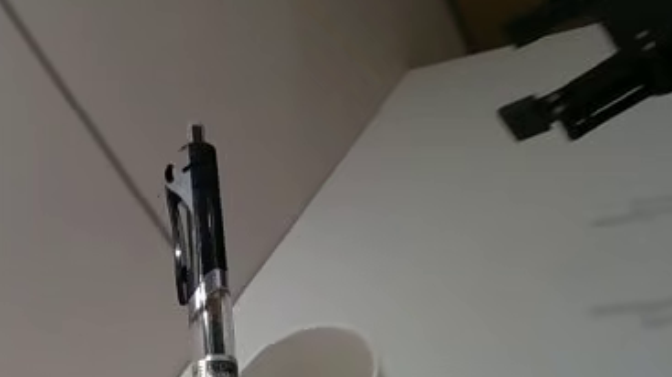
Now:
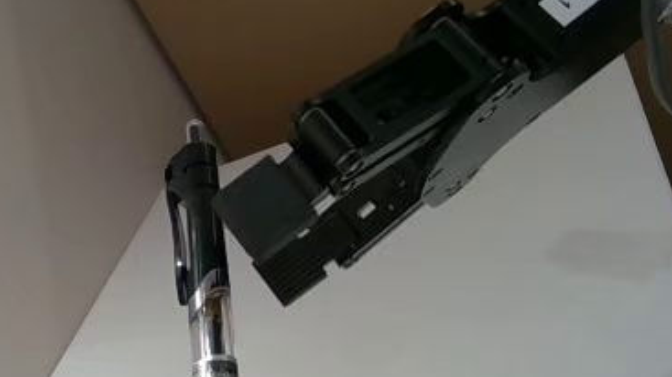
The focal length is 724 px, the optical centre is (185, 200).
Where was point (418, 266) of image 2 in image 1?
[670, 190]
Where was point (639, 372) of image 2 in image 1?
out of view
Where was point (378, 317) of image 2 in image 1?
[616, 232]
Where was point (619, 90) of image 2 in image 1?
out of view
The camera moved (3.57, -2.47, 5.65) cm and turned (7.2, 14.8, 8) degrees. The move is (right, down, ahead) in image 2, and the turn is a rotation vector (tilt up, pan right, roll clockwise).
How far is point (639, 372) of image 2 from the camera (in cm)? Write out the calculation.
Match in image 1: out of view, so can't triangulate
Depth ≈ 37.3 cm
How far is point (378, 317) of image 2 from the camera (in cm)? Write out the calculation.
Match in image 1: (616, 232)
Lens distortion: small
Without the rotation = (616, 232) rotated by (-7.2, -14.8, -8) degrees = (401, 273)
Shift in y = 273 - 317 = -44 px
Pixels from centre = 273 - 200 = 73 px
Depth = (focal length · move down - pixels from centre · move ahead) / shift = (724 · (-2.47) - 73 · 5.65) / (-44) = (-1788.28 - 412.45) / (-44) = -2200.73 / (-44) = 50.0 cm
